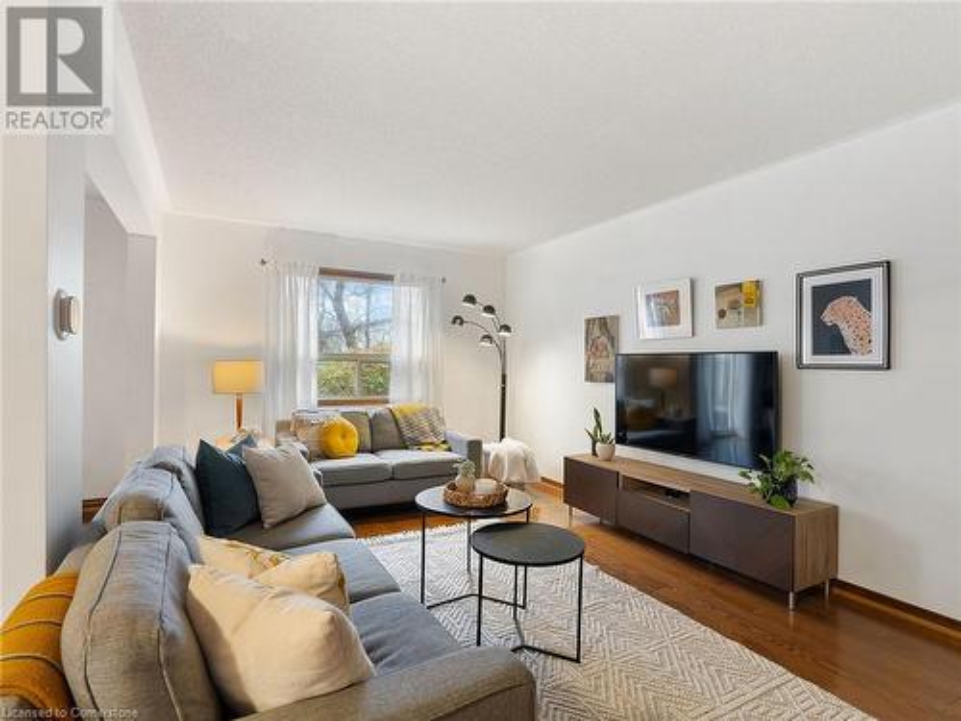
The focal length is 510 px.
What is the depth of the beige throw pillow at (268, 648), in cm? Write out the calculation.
Endpoints: (197, 640), (360, 640)
Actual size ≈ 31.3 cm
Size in pixels = 360 − 197 = 163 px
Depth = focal length × actual size ÷ size in pixels = 510 × 31.3 ÷ 163 = 97.9 cm
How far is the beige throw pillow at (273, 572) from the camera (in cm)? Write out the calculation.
Endpoints: (197, 539), (347, 589)
Actual size ≈ 38.5 cm
Size in pixels = √((347 − 197)² + (589 − 539)²) = 158 px
Depth = focal length × actual size ÷ size in pixels = 510 × 38.5 ÷ 158 = 124.3 cm
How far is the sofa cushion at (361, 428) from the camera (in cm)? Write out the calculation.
Endpoints: (352, 409), (370, 452)
Actual size ≈ 40.8 cm
Size in pixels = √((370 − 352)² + (452 − 409)²) = 47 px
Depth = focal length × actual size ÷ size in pixels = 510 × 40.8 ÷ 47 = 442.7 cm
